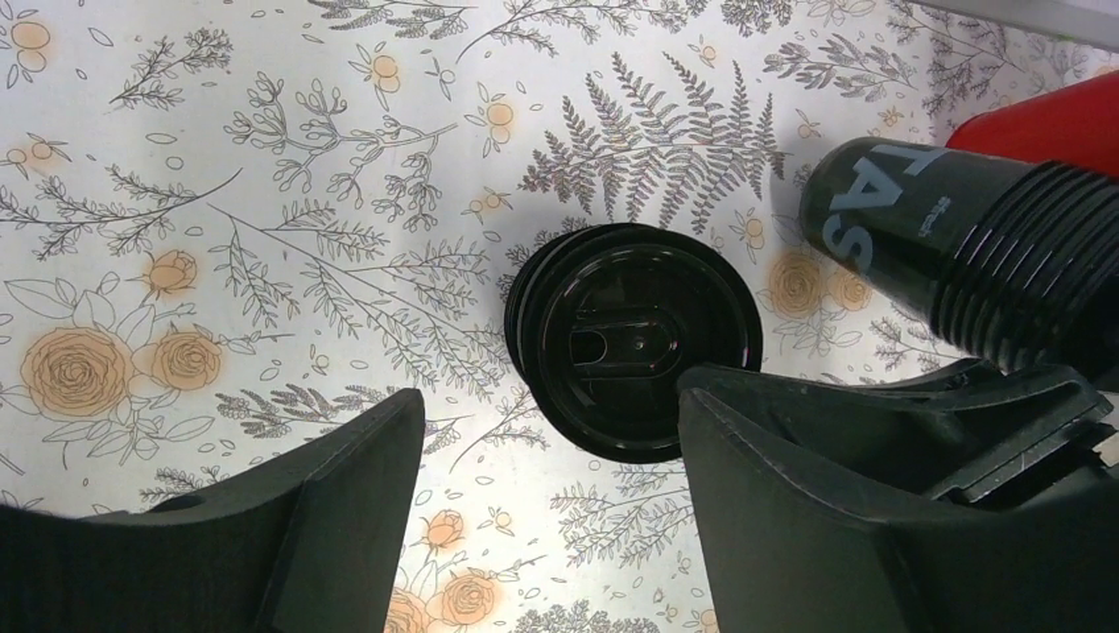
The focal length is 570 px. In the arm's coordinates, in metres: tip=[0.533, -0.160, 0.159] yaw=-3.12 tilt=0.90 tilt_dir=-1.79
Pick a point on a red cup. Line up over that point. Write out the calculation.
Red cup: at (1058, 125)
Going straight down, the gripper lands at: (475, 357)
Gap right in the picture ≈ 0.297 m
Gap up in the picture ≈ 0.124 m
Picture right, in the arm's axes = (cos(yaw), sin(yaw)) = (cos(-3.12), sin(-3.12)) = (-1.000, -0.022)
Picture up, in the arm's axes = (-sin(yaw), cos(yaw)) = (0.022, -1.000)
Move = gap right × picture right + gap up × picture up = 0.297 × (-1.000, -0.022) + 0.124 × (0.022, -1.000) = (-0.294, -0.131) m
New position = tip + move = (0.533, -0.160) + (-0.294, -0.131) = (0.239, -0.291) m
Distance to move = √((-0.294)² + (-0.131)²) = 0.322 m
Already lined up (within 0.02 m)? 0.322 ≥ 0.02, so no
